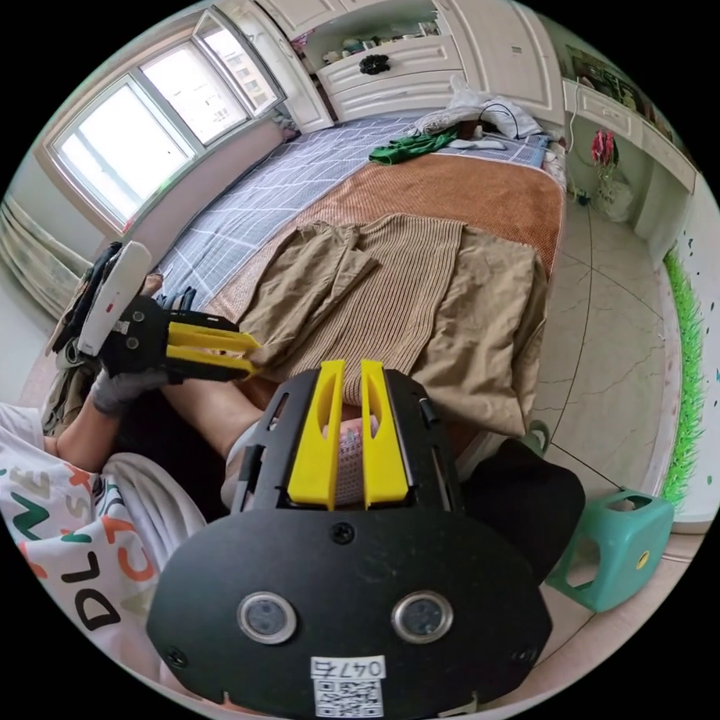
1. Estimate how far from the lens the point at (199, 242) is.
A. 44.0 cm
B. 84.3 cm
B. 84.3 cm
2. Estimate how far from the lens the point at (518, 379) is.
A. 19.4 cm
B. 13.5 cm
A. 19.4 cm
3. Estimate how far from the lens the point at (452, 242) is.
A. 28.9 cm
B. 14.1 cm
A. 28.9 cm
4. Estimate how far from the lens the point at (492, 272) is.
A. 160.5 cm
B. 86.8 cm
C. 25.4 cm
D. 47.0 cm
C. 25.4 cm
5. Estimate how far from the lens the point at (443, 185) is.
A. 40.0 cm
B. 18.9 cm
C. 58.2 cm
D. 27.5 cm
A. 40.0 cm
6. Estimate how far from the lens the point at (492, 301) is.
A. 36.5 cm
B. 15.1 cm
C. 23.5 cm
C. 23.5 cm
